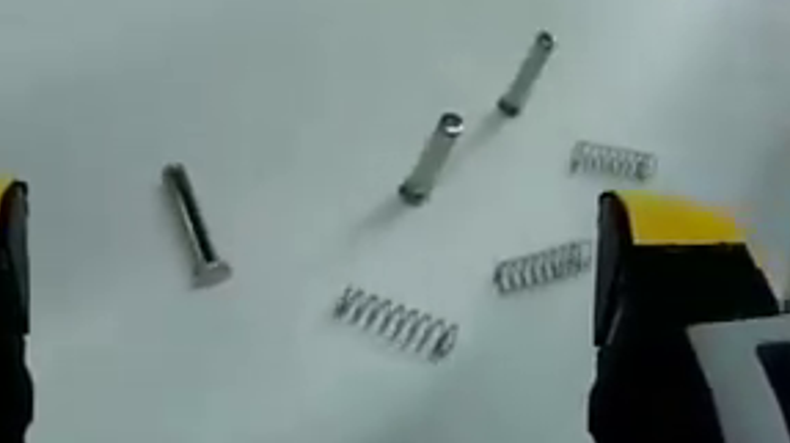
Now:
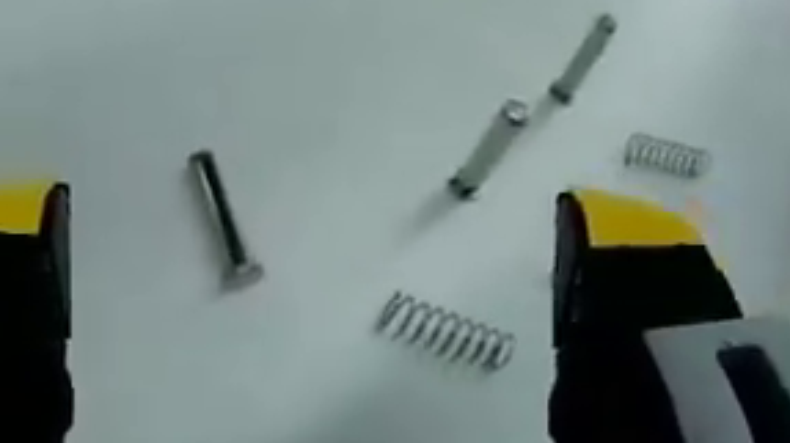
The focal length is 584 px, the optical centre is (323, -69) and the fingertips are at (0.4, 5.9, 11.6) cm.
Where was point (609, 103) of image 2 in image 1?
[556, 113]
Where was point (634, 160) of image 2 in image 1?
[581, 166]
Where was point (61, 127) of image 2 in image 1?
[44, 147]
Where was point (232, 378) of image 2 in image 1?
[201, 371]
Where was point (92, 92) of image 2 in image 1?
[71, 115]
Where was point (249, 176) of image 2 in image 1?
[218, 185]
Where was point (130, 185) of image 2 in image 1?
[106, 197]
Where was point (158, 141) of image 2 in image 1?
[132, 157]
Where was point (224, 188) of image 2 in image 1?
[194, 197]
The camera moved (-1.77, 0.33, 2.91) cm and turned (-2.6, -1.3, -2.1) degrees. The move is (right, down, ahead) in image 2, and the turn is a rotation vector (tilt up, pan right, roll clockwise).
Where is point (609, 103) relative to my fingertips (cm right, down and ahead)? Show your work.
Same point in image 1: (556, 113)
Lens distortion: too large to triangulate
Depth by eye ≈ 29.8 cm
Right of the camera ≈ 16.5 cm
Down from the camera ≈ 9.9 cm
From the fingertips = (right, down, depth) − fingertips = (16.5, 9.9, 29.8) − (0.4, 5.9, 11.6) = (16.1, 4.0, 18.2) cm
Between the fingers? no
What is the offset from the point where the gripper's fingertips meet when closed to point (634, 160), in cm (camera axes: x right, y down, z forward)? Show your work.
Same point in image 1: (581, 166)
Lens distortion: too large to triangulate
Depth by eye ≈ 26.5 cm
Right of the camera ≈ 16.8 cm
Down from the camera ≈ 12.3 cm
From the fingertips = (right, down, depth) − fingertips = (16.8, 12.3, 26.5) − (0.4, 5.9, 11.6) = (16.4, 6.4, 14.9) cm
Between the fingers? no
